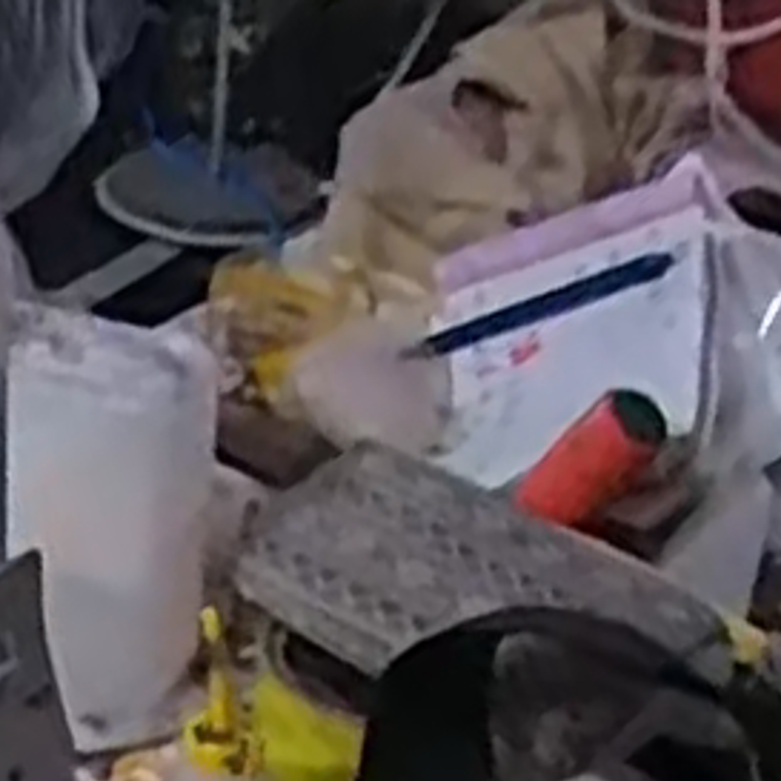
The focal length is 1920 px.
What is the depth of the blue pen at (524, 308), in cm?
81.6
